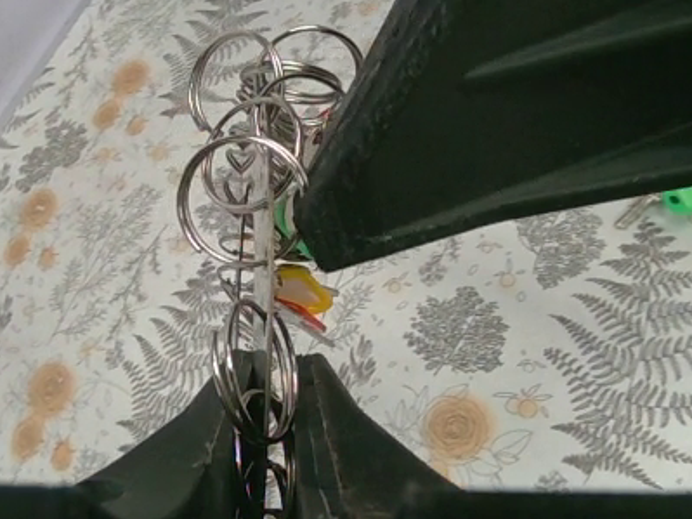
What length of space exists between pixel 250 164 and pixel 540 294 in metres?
0.33

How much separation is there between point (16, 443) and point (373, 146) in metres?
0.50

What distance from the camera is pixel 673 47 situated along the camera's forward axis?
4.18 inches

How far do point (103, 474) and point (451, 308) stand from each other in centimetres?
37.4

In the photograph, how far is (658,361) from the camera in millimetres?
392

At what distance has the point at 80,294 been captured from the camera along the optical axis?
1.749 feet

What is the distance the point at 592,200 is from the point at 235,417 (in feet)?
0.22

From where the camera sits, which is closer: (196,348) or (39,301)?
(196,348)

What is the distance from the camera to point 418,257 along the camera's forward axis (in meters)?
0.46

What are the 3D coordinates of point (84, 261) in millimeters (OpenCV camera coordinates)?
(-219, 1, 546)

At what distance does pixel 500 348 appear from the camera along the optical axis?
42.0 cm

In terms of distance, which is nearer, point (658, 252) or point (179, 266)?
point (658, 252)

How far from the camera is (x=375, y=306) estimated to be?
1.489 ft

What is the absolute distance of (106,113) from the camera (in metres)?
0.60

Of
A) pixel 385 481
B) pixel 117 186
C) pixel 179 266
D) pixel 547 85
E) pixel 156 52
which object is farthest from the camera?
pixel 156 52

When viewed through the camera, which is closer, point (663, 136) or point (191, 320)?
point (663, 136)

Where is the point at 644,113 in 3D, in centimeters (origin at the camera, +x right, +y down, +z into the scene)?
(4.7, -2.3, 11.1)

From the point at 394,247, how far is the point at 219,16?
551 mm

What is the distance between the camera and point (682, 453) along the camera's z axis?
371 mm

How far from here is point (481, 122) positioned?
0.11 m

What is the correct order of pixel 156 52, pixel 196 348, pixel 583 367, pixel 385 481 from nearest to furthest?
pixel 385 481
pixel 583 367
pixel 196 348
pixel 156 52

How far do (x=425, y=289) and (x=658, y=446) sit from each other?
0.527ft

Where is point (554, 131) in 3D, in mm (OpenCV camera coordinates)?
(32, -20, 109)
